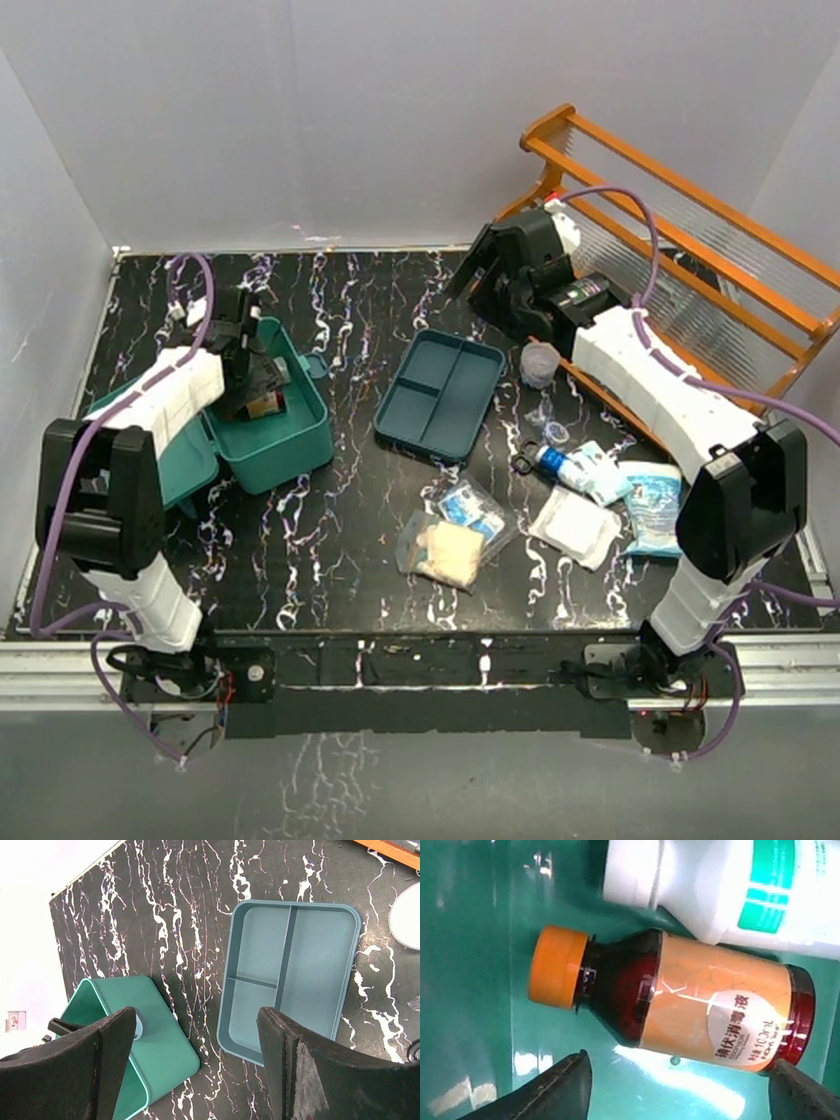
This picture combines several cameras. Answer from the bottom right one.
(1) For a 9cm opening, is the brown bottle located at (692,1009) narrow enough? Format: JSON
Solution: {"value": true}
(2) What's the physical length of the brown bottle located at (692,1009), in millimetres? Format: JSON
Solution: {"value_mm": 105}
